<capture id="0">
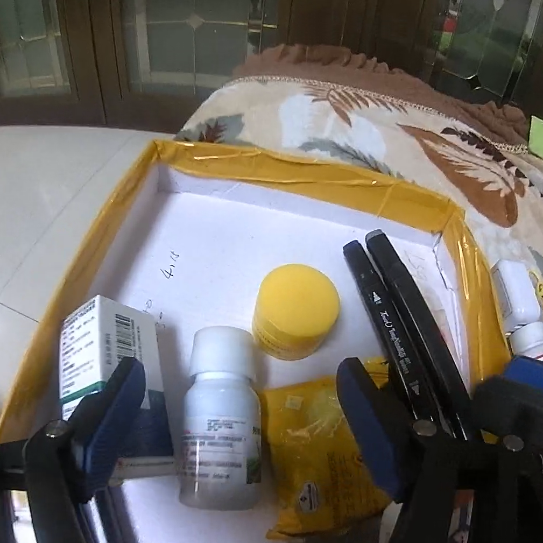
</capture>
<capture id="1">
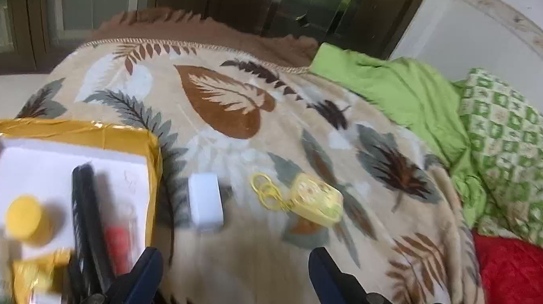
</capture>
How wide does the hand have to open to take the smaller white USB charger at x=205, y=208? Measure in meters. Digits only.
0.028

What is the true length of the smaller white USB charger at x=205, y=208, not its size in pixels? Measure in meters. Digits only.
0.052

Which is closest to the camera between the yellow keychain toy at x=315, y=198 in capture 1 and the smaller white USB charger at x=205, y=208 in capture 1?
smaller white USB charger

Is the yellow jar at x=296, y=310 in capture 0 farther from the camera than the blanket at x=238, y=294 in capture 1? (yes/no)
no

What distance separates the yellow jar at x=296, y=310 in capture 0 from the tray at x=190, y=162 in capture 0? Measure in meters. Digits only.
0.129

